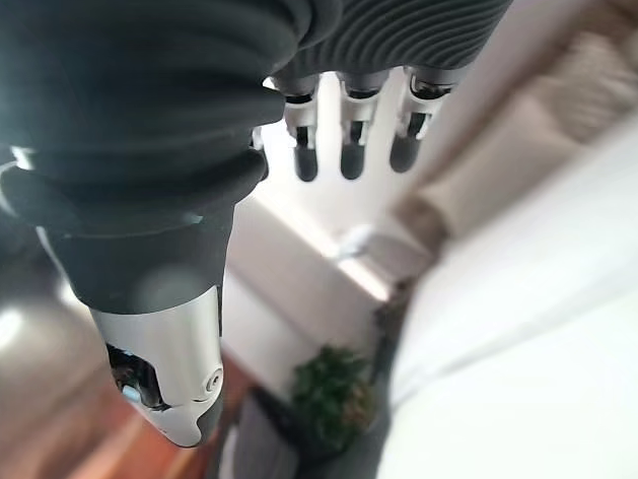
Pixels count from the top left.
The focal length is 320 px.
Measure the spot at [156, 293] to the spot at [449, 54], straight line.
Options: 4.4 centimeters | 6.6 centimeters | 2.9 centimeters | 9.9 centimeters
9.9 centimeters
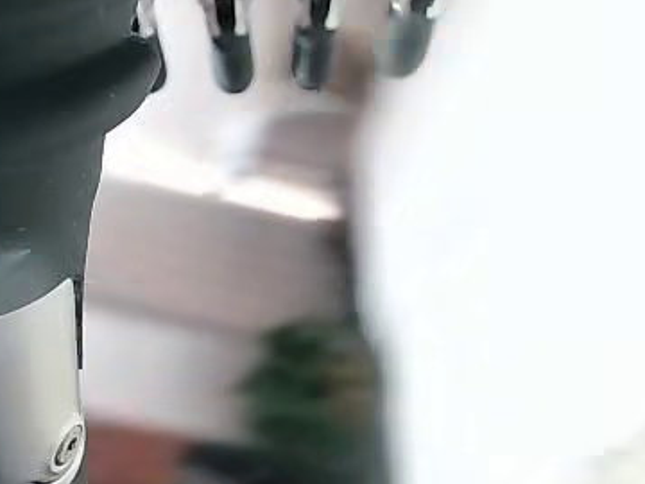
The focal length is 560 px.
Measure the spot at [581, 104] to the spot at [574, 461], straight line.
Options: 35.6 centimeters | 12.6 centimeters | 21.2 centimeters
35.6 centimeters
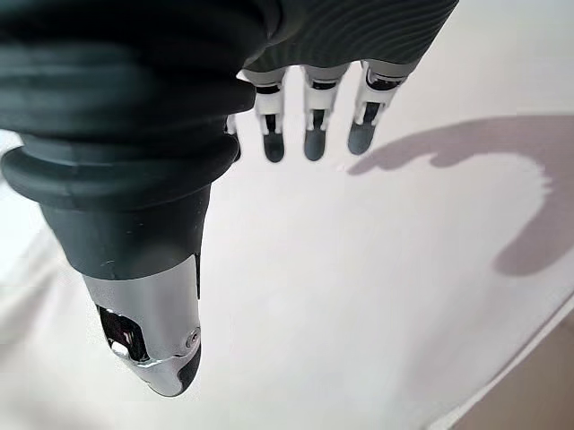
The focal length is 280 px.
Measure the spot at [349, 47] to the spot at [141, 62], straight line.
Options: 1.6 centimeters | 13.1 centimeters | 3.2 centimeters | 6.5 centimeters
6.5 centimeters
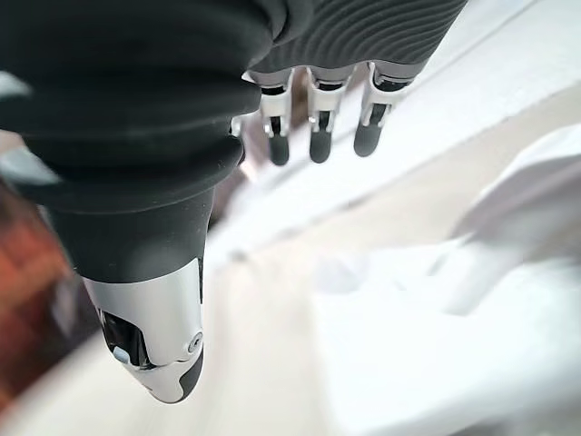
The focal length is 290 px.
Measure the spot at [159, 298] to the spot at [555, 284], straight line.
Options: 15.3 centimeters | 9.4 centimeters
15.3 centimeters
